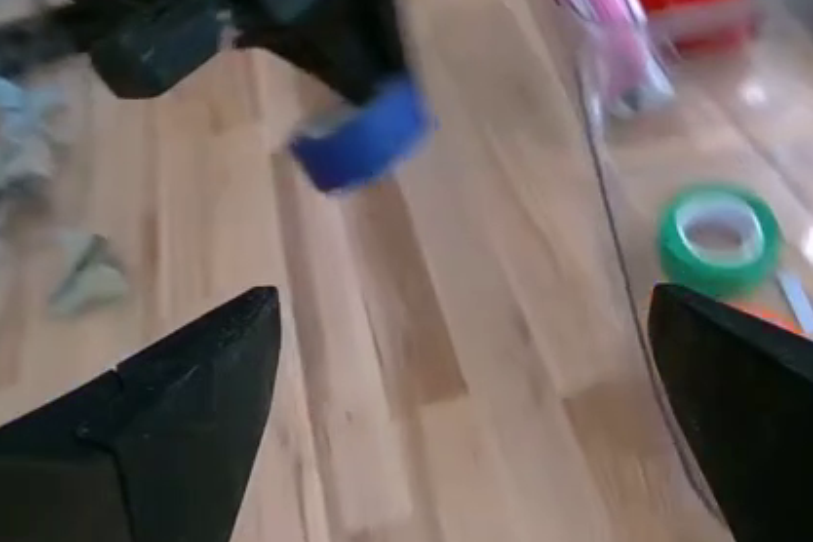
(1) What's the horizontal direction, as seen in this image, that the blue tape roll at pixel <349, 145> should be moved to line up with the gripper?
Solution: right
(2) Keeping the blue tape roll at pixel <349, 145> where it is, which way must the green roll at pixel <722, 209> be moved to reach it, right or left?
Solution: left
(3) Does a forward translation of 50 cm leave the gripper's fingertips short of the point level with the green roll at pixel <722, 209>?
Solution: no
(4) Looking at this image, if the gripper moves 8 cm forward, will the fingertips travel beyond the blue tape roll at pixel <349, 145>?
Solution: no
